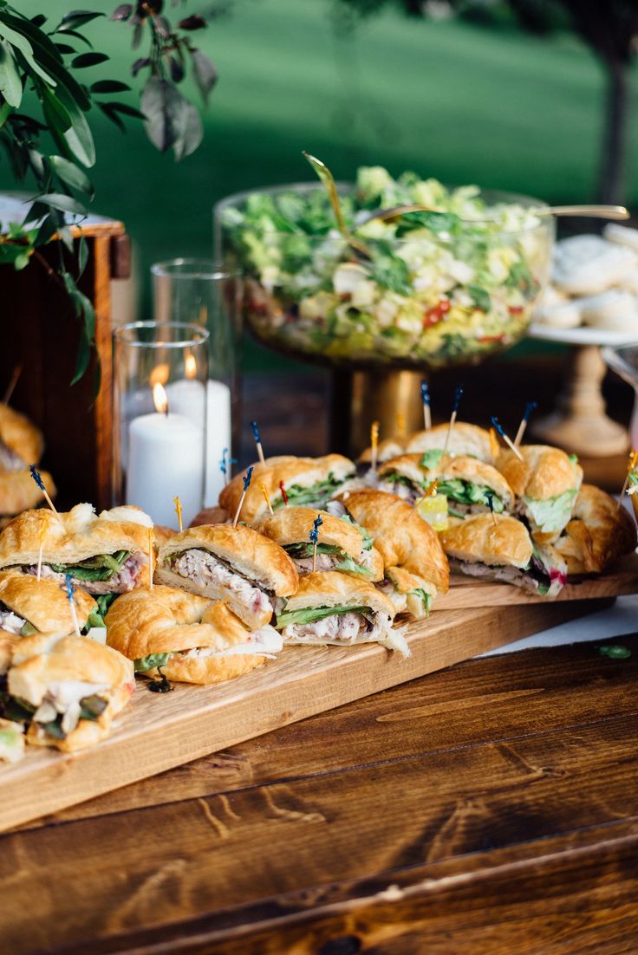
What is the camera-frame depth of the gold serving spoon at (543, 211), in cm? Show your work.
Opposite edges: (368, 215), (628, 213)
Physical size parallel to the image plane ≈ 27.2 cm
Size in pixels = √((628 − 368)² + (215 − 213)²) = 260 px
Focal length ≈ 1910 px
Depth = focal length × physical size ÷ size in pixels = 1910 × 27.2 ÷ 260 = 199.8 cm
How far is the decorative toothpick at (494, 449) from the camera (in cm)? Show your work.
Opposite edges: (492, 427), (494, 466)
Physical size parallel to the image plane ≈ 3.8 cm
Size in pixels = √((494 − 492)² + (466 − 427)²) = 39 px
Depth = focal length × physical size ÷ size in pixels = 1910 × 3.8 ÷ 39 = 186.1 cm
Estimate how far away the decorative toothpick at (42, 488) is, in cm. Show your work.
Opposite edges: (33, 464), (55, 513)
Physical size parallel to the image plane ≈ 4.6 cm
Size in pixels = √((55 − 33)² + (513 − 464)²) = 54 px
Depth = focal length × physical size ÷ size in pixels = 1910 × 4.6 ÷ 54 = 162.7 cm
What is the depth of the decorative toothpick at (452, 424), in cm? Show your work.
Opposite edges: (460, 386), (444, 455)
Physical size parallel to the image plane ≈ 6.8 cm
Size in pixels = √((460 − 444)² + (455 − 386)²) = 71 px
Depth = focal length × physical size ÷ size in pixels = 1910 × 6.8 ÷ 71 = 182.9 cm
